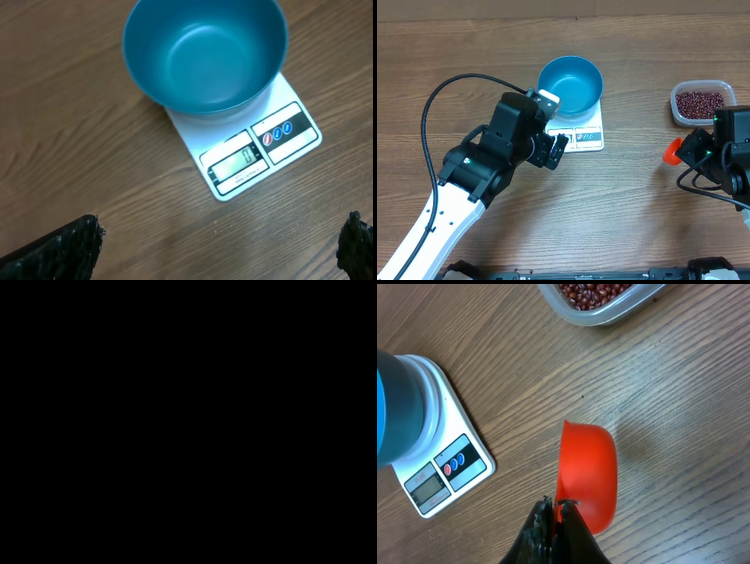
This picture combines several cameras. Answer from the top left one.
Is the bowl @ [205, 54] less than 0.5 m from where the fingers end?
Yes
